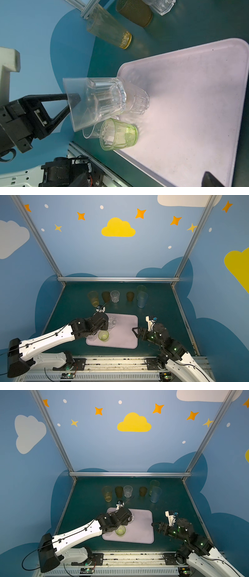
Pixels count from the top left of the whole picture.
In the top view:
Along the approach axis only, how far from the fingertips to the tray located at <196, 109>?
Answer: Roughly 160 mm ahead of the tips.
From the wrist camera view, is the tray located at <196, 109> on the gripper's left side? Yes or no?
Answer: No
